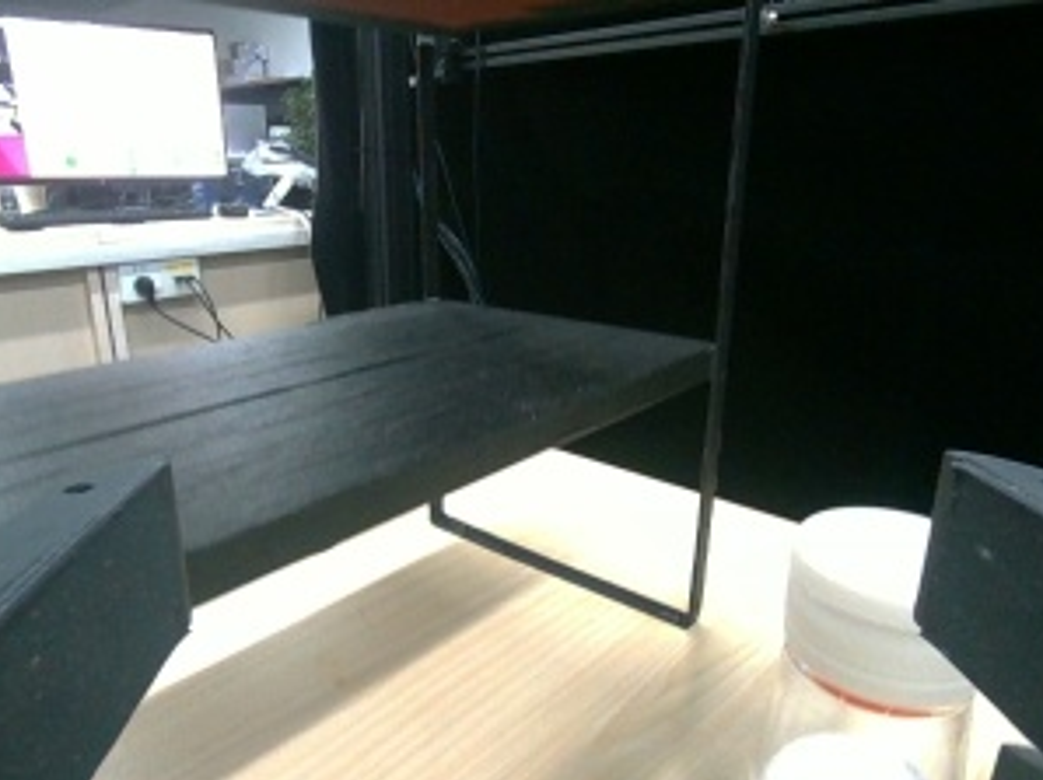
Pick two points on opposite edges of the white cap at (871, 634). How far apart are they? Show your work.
Actual size ≈ 6.1 cm
Edges: (838, 507), (889, 704)
Apparent size = √((889 − 838)² + (704 − 507)²) = 203 px
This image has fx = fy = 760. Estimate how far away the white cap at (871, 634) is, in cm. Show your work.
Distance from the camera = focal length × actual size ÷ apparent size = 760 × 6.1 ÷ 203 = 22.8 cm
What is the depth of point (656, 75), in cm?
116.7
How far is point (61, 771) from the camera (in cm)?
6.6
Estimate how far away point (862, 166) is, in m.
1.004
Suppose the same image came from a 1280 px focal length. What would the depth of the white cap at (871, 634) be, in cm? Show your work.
Distance from the camera = focal length × actual size ÷ apparent size = 1280 × 6.1 ÷ 203 = 38.5 cm
